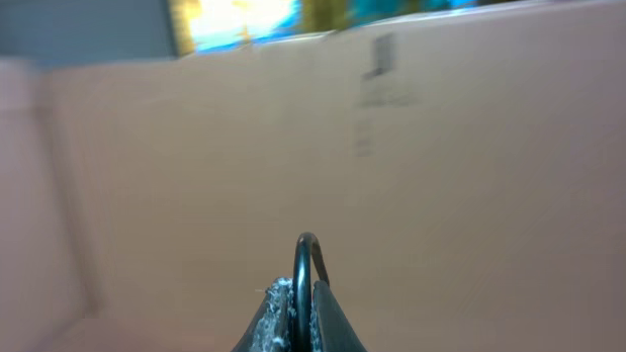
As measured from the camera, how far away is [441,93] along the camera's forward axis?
0.58 m

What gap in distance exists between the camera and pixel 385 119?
630 millimetres

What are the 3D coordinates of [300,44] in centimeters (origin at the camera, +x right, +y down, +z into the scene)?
(-2.4, -26.0, 64.5)

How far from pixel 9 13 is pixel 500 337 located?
8.428ft

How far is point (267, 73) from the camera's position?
2.244 ft

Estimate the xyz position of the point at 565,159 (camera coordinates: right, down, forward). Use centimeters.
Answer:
(42.1, -2.8, 54.8)

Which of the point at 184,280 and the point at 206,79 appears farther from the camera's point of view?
the point at 184,280

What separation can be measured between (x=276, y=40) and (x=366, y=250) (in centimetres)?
47.9

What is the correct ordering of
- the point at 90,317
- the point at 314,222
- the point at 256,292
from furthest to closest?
the point at 90,317 → the point at 256,292 → the point at 314,222

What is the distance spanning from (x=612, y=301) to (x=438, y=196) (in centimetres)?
34.9

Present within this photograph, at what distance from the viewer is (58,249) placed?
3.241 ft

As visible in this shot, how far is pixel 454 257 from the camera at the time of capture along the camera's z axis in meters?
0.66

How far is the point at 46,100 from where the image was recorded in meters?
0.93

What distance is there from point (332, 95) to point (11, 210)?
92.1cm

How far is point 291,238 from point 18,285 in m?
0.79

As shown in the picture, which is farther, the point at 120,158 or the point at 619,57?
the point at 120,158

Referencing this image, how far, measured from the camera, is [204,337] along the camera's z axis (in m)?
0.93

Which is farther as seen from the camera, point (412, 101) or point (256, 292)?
point (256, 292)

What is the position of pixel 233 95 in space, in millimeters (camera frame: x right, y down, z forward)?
(-177, -178, 723)

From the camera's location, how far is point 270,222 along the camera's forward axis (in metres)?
0.78

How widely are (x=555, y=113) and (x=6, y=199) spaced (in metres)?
1.27

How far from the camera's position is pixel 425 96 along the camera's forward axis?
59.5 centimetres

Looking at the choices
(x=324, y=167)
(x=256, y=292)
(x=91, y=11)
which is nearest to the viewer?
(x=324, y=167)
